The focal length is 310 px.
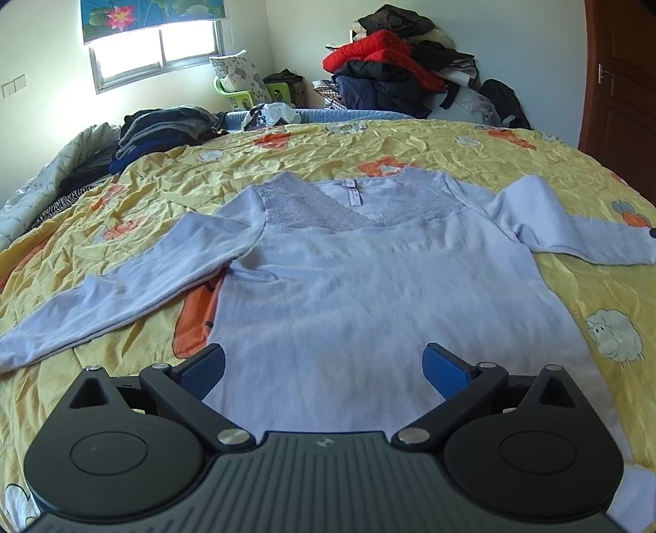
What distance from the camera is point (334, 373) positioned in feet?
0.62

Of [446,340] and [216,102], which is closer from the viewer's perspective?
[446,340]

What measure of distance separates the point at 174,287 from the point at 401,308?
0.20 m

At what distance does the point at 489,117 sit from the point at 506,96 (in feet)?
1.11

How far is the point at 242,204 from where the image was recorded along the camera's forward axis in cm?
38.2

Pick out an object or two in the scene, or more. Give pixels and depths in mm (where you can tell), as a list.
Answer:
- yellow bed cover [286,160]: 532 mm
- wooden door [615,82]
- window [160,49]

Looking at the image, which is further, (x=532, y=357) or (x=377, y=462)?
(x=532, y=357)

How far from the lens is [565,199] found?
355 millimetres

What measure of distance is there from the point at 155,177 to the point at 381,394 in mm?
583

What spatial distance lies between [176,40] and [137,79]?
0.46 meters

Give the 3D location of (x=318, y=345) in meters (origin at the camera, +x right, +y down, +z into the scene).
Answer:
(-0.004, 0.050, 0.209)

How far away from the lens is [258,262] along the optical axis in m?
0.29

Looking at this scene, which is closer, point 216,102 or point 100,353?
point 100,353

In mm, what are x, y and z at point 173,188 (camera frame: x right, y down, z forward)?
(-265, -147, 479)

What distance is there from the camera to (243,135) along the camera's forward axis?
750 mm

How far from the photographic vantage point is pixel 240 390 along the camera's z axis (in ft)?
0.61

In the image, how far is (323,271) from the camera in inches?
10.60

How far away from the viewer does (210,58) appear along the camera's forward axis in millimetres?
1705
